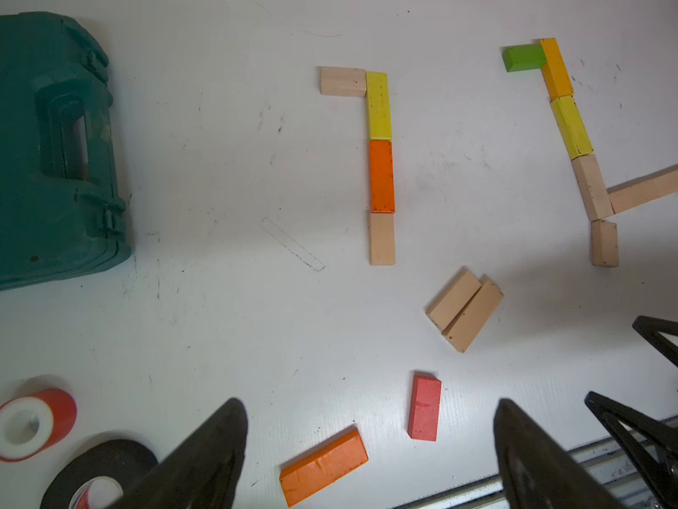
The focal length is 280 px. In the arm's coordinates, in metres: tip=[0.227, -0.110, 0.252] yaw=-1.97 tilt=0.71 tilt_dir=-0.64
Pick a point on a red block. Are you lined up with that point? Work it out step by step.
Red block: at (424, 412)
Going straight down, the gripper lands at: (327, 347)
Error right in the image ≈ 0.110 m
Error up in the image ≈ -0.064 m
Image right, in the arm's axes = (cos(yaw), sin(yaw)) = (cos(-1.97), sin(-1.97)) = (-0.389, -0.921)
Image up, in the arm's axes = (-sin(yaw), cos(yaw)) = (0.921, -0.389)
Move = error right × image right + error up × image up = 0.110 × (-0.389, -0.921) + (-0.064) × (0.921, -0.389) = (-0.102, -0.076) m
Goal = tip + move = (0.227, -0.110) + (-0.102, -0.076) = (0.125, -0.186) m
Distance to move = √((-0.102)² + (-0.076)²) = 0.127 m
Lined up (within 0.02 m)? 0.127 ≥ 0.02, so no
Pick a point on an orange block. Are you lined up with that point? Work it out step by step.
Orange block: at (311, 474)
Going straight down, the gripper lands at: (327, 347)
Error right in the image ≈ -0.012 m
Error up in the image ≈ -0.115 m
Image right, in the arm's axes = (cos(yaw), sin(yaw)) = (cos(-1.97), sin(-1.97)) = (-0.389, -0.921)
Image up, in the arm's axes = (-sin(yaw), cos(yaw)) = (0.921, -0.389)
Move = error right × image right + error up × image up = -0.012 × (-0.389, -0.921) + (-0.115) × (0.921, -0.389) = (-0.101, 0.056) m
Goal = tip + move = (0.227, -0.110) + (-0.101, 0.056) = (0.126, -0.054) m
Distance to move = √((-0.101)² + 0.056²) = 0.115 m
Lined up (within 0.02 m)? 0.115 ≥ 0.02, so no
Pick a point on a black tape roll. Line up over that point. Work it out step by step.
Black tape roll: at (122, 460)
Going straight down, the gripper lands at: (327, 347)
Error right in the image ≈ -0.183 m
Error up in the image ≈ -0.088 m
Image right, in the arm's axes = (cos(yaw), sin(yaw)) = (cos(-1.97), sin(-1.97)) = (-0.389, -0.921)
Image up, in the arm's axes = (-sin(yaw), cos(yaw)) = (0.921, -0.389)
Move = error right × image right + error up × image up = -0.183 × (-0.389, -0.921) + (-0.088) × (0.921, -0.389) = (-0.010, 0.203) m
Goal = tip + move = (0.227, -0.110) + (-0.010, 0.203) = (0.217, 0.093) m
Distance to move = √((-0.010)² + 0.203²) = 0.203 m
Lined up to begin with (within 0.02 m)? 0.203 ≥ 0.02, so no
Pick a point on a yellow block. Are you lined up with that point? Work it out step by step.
Yellow block: at (376, 78)
Going straight down, the gripper lands at: (327, 347)
Error right in the image ≈ 0.053 m
Error up in the image ≈ 0.320 m
Image right, in the arm's axes = (cos(yaw), sin(yaw)) = (cos(-1.97), sin(-1.97)) = (-0.389, -0.921)
Image up, in the arm's axes = (-sin(yaw), cos(yaw)) = (0.921, -0.389)
Move = error right × image right + error up × image up = 0.053 × (-0.389, -0.921) + 0.320 × (0.921, -0.389) = (0.274, -0.173) m
Goal = tip + move = (0.227, -0.110) + (0.274, -0.173) = (0.501, -0.283) m
Distance to move = √(0.274² + (-0.173)²) = 0.324 m
Lined up (within 0.02 m)? 0.324 ≥ 0.02, so no
